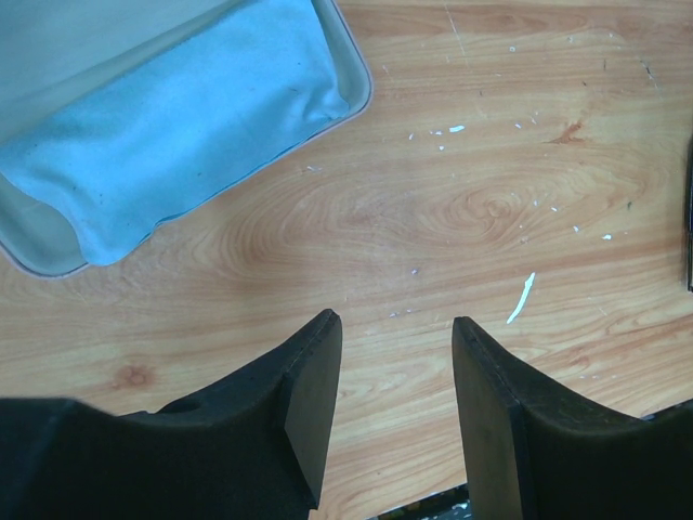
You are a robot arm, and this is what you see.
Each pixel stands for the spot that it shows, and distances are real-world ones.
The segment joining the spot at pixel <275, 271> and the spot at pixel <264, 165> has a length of 52 mm.
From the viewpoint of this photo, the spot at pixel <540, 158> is 259 mm away.
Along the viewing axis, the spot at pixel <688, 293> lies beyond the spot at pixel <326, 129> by 94 mm.
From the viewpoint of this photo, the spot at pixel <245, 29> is 200 mm away.
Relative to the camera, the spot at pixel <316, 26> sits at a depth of 206 mm.
